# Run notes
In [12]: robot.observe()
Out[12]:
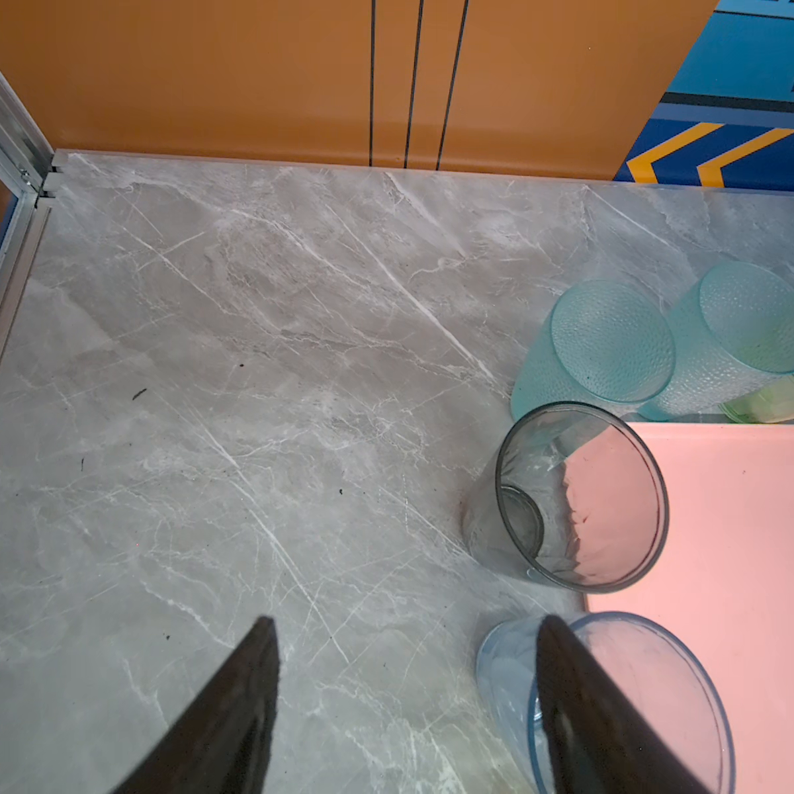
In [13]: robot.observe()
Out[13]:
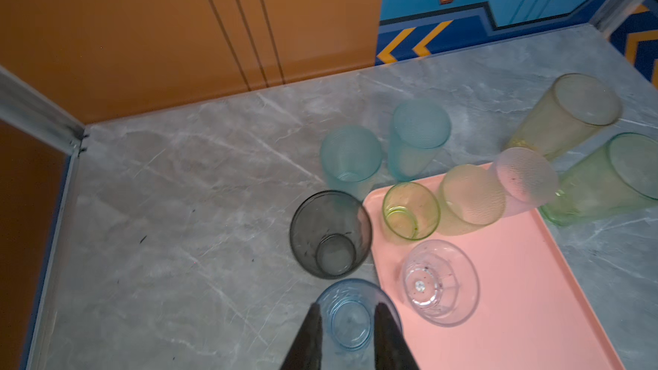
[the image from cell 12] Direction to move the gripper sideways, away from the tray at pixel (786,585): left.
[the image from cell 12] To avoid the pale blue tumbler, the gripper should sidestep left.
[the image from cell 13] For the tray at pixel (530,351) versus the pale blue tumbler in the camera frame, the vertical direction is down.
